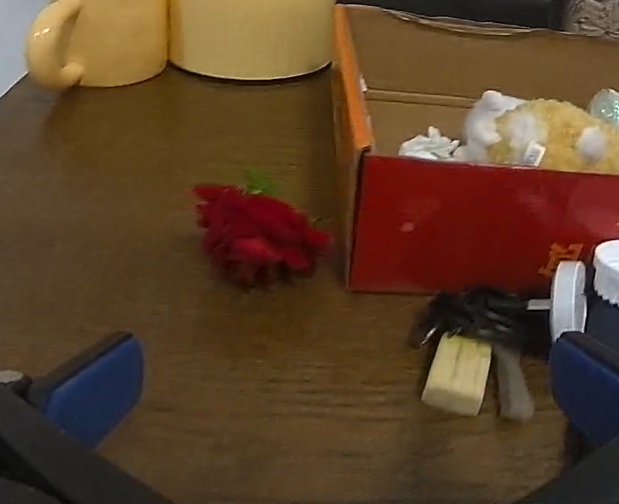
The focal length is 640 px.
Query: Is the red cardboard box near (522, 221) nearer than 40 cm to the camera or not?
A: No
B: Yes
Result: B
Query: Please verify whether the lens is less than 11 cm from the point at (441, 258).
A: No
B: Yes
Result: A
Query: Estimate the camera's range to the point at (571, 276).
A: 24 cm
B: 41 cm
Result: A
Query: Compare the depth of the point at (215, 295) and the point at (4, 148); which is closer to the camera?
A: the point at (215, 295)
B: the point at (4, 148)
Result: A
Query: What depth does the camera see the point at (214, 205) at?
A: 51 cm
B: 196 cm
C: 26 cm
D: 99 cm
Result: C
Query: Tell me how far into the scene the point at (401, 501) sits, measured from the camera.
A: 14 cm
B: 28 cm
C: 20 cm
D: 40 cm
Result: C
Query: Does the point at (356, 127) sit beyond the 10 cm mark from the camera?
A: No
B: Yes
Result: B
